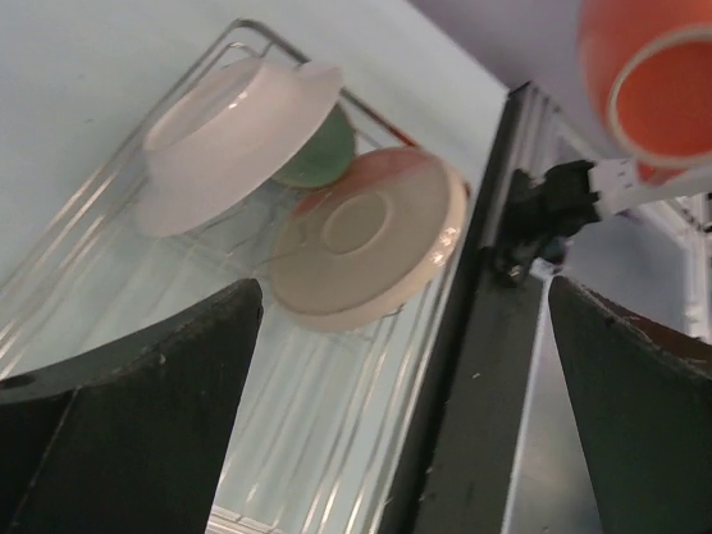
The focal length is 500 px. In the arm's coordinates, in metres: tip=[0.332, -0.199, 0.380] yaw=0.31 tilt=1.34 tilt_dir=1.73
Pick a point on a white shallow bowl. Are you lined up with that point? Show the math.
White shallow bowl: at (232, 144)
Going straight down, the gripper lands at: (187, 396)
Offset right in the picture ≈ -0.021 m (measured parallel to the ground, though from here the point appears right of the landing spot)
Offset up in the picture ≈ 0.159 m
Picture right, in the arm's axes = (cos(yaw), sin(yaw)) = (cos(0.31), sin(0.31)) = (0.952, 0.305)
Picture up, in the arm's axes = (-sin(yaw), cos(yaw)) = (-0.305, 0.952)
Move = offset right × picture right + offset up × picture up = -0.021 × (0.952, 0.305) + 0.159 × (-0.305, 0.952) = (-0.068, 0.145) m
Target = tip + move = (0.332, -0.199) + (-0.068, 0.145) = (0.264, -0.054) m
Length of the move = √((-0.068)² + 0.145²) = 0.160 m
Lined up (within 0.02 m)? 0.160 ≥ 0.02, so no
